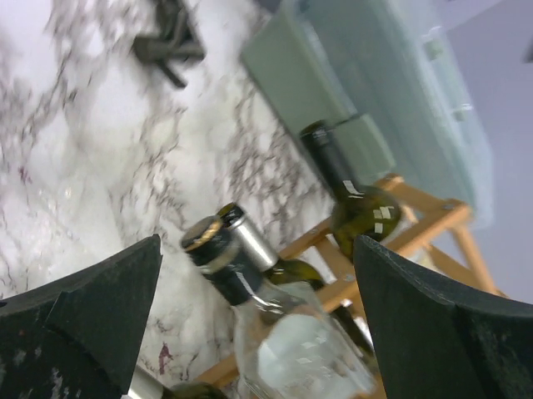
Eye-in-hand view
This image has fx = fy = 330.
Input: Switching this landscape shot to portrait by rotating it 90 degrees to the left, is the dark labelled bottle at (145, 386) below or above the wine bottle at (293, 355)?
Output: Below
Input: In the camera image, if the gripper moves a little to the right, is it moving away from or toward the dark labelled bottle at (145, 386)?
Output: Away from
